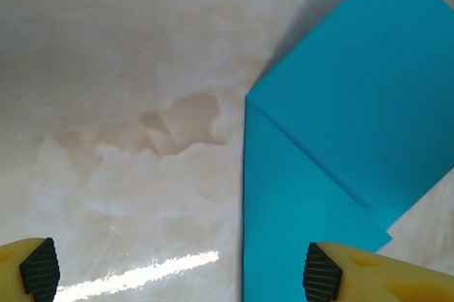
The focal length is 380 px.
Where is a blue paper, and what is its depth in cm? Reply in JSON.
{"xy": [382, 99], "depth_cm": 18.6}
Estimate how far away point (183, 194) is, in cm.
17.7
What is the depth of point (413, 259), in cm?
26.2
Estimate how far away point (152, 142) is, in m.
0.168
